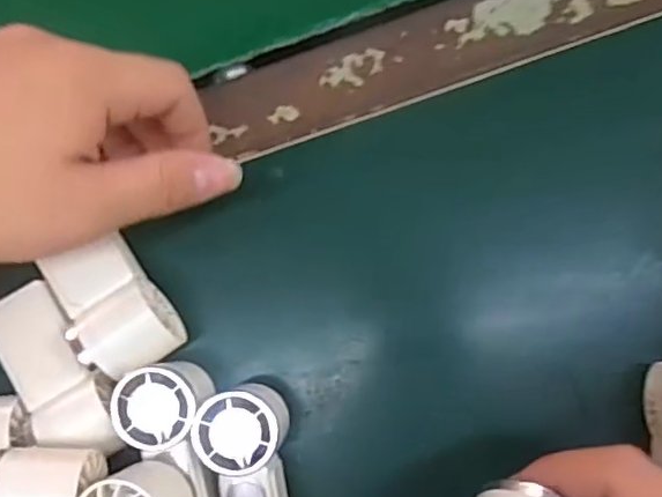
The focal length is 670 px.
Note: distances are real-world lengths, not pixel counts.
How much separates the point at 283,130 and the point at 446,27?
3.79 inches

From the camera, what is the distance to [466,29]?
35.7 cm

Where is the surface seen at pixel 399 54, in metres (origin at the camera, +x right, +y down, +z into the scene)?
(0.035, -0.095, 0.359)

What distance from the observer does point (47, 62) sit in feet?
0.86

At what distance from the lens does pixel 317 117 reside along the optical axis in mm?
358

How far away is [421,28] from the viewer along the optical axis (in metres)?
0.36

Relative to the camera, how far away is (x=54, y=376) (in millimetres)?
333

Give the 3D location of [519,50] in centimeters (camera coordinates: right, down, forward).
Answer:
(9.5, -9.7, 35.5)

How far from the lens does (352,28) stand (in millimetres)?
372

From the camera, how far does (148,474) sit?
11.66 inches

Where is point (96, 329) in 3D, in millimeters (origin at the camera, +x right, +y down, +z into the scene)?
(-112, 40, 321)

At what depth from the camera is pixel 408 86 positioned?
35.9 centimetres

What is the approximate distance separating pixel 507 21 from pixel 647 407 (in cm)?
20.5

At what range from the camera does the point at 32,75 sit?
256 mm

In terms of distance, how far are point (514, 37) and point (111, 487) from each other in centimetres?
28.6
